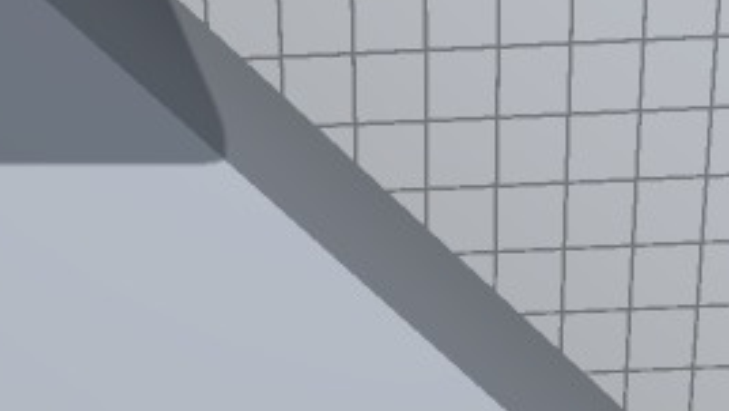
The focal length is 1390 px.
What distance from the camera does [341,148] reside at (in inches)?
6.35

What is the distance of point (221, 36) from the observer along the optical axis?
15.6cm

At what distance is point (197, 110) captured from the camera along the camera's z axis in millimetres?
120

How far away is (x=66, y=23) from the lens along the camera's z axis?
4.30 inches

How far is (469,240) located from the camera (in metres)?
0.17

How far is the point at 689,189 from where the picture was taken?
6.53 inches
